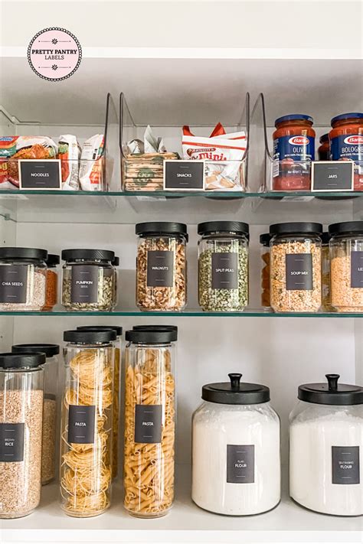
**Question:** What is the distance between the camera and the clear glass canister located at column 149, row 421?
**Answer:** In camera coordinates, the clear glass canister located at column 149, row 421 has a depth of 1.29 m.

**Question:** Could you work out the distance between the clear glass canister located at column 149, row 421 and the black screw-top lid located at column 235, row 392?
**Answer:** As the crow flies, the clear glass canister located at column 149, row 421 to the black screw-top lid located at column 235, row 392 is 0.16 m.

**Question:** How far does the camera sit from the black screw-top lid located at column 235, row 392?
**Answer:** The photo places the black screw-top lid located at column 235, row 392 at a depth of 1.32 m.

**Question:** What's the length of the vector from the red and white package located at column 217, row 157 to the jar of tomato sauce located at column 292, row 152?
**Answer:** The red and white package located at column 217, row 157 and the jar of tomato sauce located at column 292, row 152 are 0.14 m apart.

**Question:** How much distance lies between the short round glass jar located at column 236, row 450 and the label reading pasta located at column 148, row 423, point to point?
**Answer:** The vector from the short round glass jar located at column 236, row 450 to the label reading pasta located at column 148, row 423 has a length of 0.16 m.

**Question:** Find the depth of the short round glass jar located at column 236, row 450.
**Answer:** The short round glass jar located at column 236, row 450 sits 1.29 m from the camera.

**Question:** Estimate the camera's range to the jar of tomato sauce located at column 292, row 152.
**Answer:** The jar of tomato sauce located at column 292, row 152 has a depth from the camera of 1.34 m.

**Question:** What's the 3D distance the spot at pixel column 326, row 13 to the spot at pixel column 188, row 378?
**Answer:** A string stretched from the spot at pixel column 326, row 13 to the spot at pixel column 188, row 378 would measure 0.77 m.

